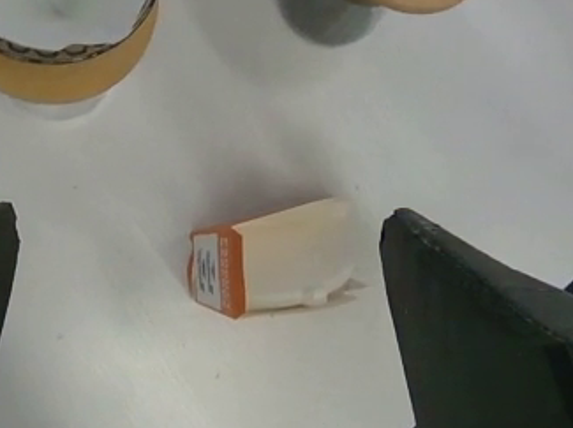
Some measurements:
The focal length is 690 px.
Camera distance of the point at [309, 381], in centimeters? About 54.3 cm.
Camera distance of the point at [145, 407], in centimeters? About 50.3 cm.
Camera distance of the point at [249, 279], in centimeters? About 40.2 cm.
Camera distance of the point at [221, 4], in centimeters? About 54.0 cm.
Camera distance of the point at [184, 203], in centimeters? About 52.1 cm.
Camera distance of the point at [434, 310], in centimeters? About 12.2 cm.
